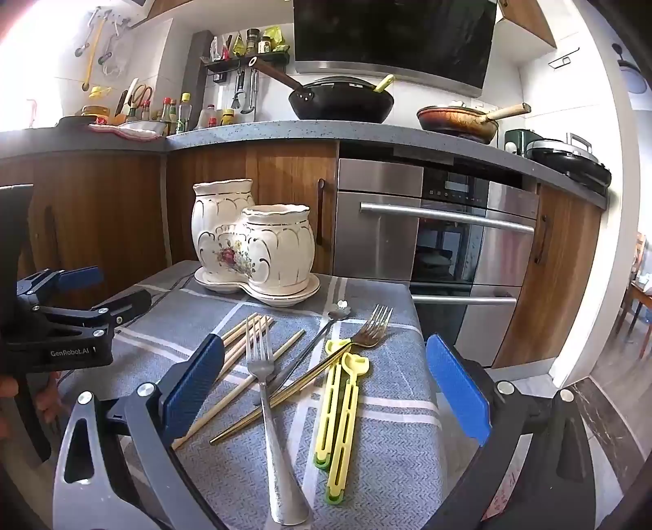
What distance is pixel (141, 274) from the camera at? I need it in inches. Answer: The depth is 20.5 inches.
What's the range from the camera to pixel (465, 385)? I need it in inches. Answer: I'd say 2.8 inches.
Pixel (250, 274) — depth? I need it in inches. Answer: Somewhere near 11.3 inches.
Depth reading at pixel (395, 422)? I need it in inches. Answer: 5.8 inches or so.
how far away is pixel (189, 246) from the camera in this shot
I need it in inches. Answer: 24.7 inches.
Work out whether pixel (122, 376) or pixel (193, 97) is the more distant one. Answer: I think pixel (193, 97).
